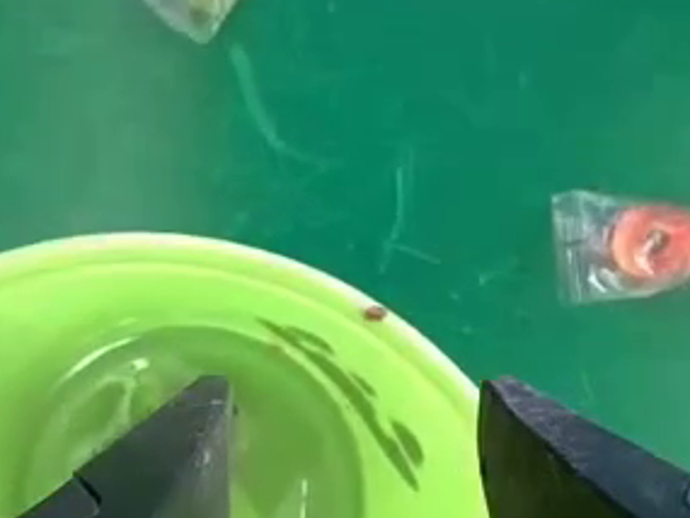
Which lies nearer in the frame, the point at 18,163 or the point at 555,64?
the point at 18,163

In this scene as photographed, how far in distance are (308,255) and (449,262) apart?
45 mm

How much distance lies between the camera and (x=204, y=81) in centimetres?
24.5

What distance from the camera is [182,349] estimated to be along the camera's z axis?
23.6 centimetres

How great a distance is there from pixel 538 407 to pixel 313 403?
5.98 inches

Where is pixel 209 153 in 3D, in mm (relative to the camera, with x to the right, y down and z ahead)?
(-42, -33, 244)

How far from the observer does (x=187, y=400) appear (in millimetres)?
96

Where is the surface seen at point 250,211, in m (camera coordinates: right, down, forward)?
(-0.030, -0.015, 0.244)

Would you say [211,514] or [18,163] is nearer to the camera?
[211,514]

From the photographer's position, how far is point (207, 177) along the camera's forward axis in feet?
0.80

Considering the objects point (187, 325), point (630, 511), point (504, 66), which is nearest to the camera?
point (630, 511)

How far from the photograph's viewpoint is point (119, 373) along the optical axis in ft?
0.77

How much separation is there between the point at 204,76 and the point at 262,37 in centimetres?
2.2

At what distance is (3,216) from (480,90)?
0.15 m

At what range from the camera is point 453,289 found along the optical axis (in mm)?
251

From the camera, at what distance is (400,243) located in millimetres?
250

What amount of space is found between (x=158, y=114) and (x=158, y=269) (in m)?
0.12

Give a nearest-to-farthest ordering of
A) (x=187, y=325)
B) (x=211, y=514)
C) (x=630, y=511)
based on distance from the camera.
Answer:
1. (x=630, y=511)
2. (x=211, y=514)
3. (x=187, y=325)

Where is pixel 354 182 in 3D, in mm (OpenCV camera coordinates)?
(3, -24, 249)

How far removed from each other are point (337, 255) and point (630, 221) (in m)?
0.10

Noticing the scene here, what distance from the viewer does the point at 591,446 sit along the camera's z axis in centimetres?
8.2

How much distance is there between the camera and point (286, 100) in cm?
24.8

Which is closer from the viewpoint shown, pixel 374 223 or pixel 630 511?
pixel 630 511
